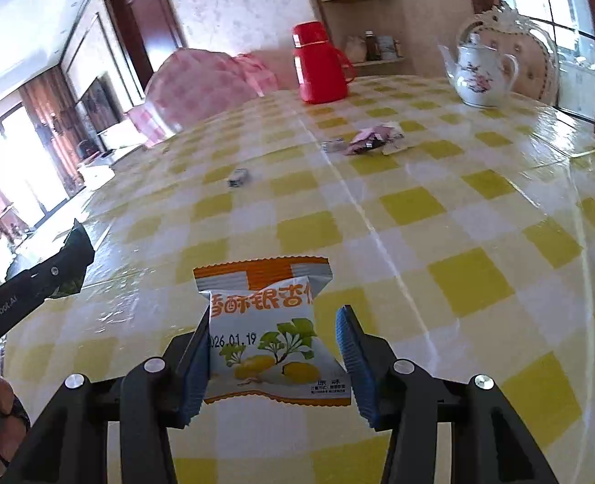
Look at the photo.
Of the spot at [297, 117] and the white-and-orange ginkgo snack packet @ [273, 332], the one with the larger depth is the spot at [297, 117].
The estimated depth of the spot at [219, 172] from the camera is 46.3 cm.
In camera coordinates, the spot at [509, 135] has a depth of 35.5 cm.
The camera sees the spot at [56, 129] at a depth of 329.5 cm.
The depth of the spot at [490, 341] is 14.6 cm.
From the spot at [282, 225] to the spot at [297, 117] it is 43.9 cm.
